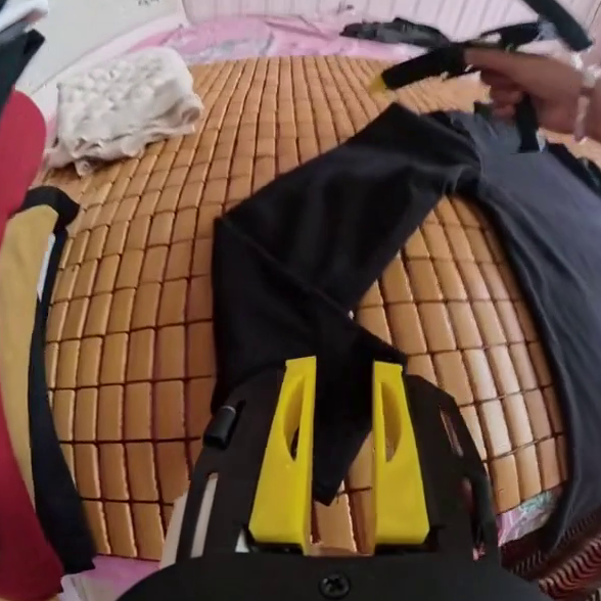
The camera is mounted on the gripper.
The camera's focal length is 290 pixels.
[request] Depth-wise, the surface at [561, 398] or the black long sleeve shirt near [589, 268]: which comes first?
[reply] the surface at [561, 398]
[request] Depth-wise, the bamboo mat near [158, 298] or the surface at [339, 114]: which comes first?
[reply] the bamboo mat near [158, 298]
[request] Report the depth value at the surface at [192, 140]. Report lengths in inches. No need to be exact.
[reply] about 15 inches
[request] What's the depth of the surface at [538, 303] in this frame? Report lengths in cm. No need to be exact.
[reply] about 23 centimetres
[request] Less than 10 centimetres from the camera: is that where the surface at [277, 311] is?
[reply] no
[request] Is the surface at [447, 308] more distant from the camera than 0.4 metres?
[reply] no
